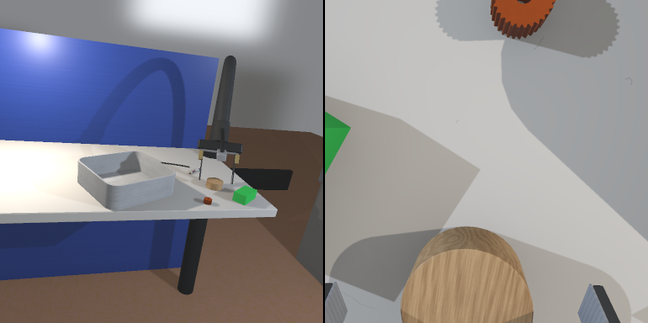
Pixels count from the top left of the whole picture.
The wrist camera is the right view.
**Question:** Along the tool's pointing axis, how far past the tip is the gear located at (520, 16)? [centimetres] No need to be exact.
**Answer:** In the gripper's forward direction, the gap from the tips to the gear located at (520, 16) measures 5 centimetres.

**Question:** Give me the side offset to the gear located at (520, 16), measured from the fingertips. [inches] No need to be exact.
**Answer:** The off-center distance of the gear located at (520, 16) from the gripper centerline is 1 inch to the right.

